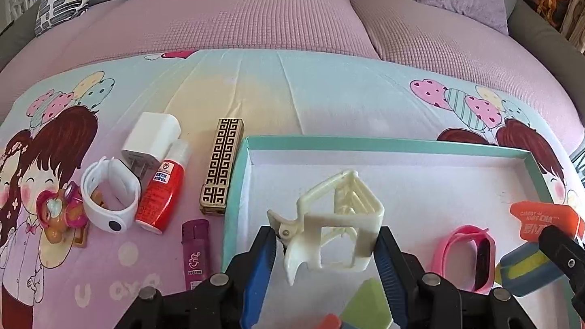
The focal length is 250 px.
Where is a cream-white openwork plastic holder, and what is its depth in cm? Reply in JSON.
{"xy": [356, 216], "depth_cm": 10.0}
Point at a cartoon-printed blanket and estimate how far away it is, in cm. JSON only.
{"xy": [286, 83], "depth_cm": 24.6}
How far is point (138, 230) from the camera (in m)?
0.143
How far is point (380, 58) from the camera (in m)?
0.393
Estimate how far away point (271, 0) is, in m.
0.406
